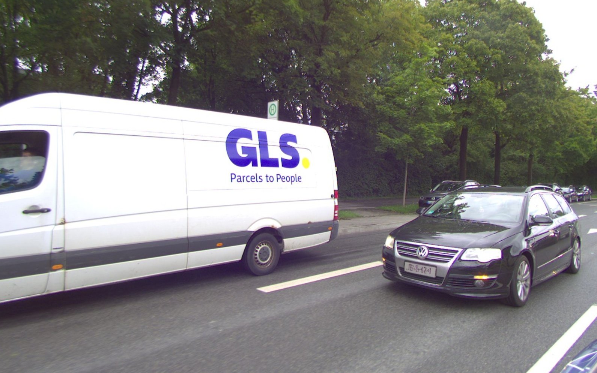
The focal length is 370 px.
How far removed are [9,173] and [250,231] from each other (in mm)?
3206

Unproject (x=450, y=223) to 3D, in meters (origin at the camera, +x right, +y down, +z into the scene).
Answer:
(2.12, 0.49, 5.33)

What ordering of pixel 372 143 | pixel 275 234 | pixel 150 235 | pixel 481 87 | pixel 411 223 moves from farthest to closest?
pixel 372 143 → pixel 481 87 → pixel 275 234 → pixel 411 223 → pixel 150 235

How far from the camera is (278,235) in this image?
6.92 m

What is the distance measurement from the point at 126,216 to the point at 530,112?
75.5ft

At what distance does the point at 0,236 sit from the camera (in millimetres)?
3720

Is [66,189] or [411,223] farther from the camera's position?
[411,223]

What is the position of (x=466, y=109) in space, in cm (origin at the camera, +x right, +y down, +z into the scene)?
(1154, -513, 2617)

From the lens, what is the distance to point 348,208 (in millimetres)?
19257

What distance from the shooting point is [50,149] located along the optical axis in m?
4.31

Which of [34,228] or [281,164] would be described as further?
[281,164]

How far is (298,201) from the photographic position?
262 inches

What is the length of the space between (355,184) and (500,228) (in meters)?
21.9

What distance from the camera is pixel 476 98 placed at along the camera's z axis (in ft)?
74.8

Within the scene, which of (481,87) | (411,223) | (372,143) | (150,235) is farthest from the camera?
(372,143)

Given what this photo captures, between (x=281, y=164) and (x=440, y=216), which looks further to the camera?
(x=281, y=164)

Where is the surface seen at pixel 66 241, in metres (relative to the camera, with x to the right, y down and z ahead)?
(-2.65, 0.61, 4.14)

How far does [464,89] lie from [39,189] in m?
21.9

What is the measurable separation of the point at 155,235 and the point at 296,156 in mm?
2863

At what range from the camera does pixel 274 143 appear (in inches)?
253

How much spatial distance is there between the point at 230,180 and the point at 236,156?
390 millimetres

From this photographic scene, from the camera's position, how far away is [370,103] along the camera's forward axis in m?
21.5

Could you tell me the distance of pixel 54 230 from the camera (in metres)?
4.05
